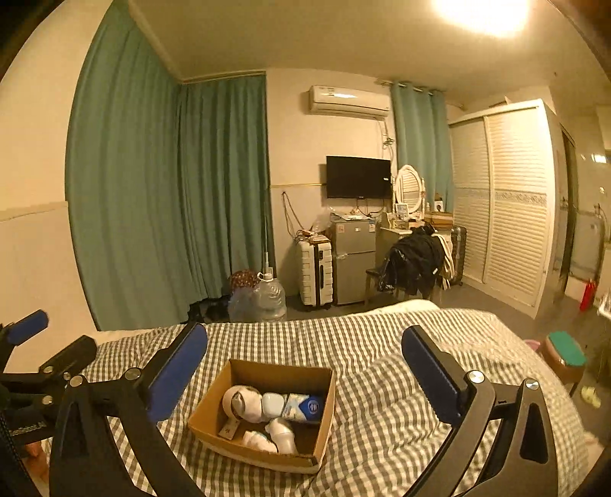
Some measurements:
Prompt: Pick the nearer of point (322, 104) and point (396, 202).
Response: point (322, 104)

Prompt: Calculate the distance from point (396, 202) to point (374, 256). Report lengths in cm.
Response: around 72 cm

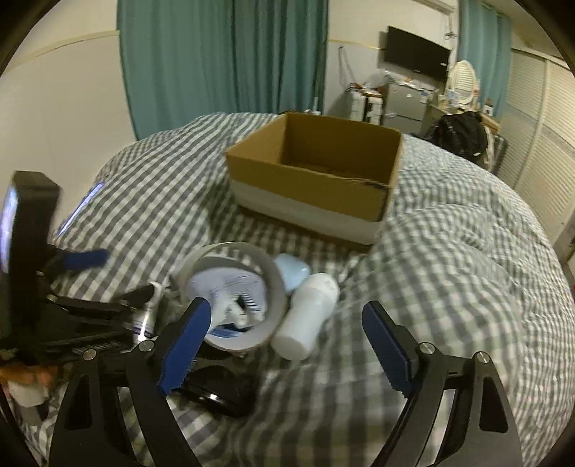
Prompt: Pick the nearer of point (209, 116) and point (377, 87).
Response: point (209, 116)

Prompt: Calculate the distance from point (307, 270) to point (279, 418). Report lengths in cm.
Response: around 17 cm

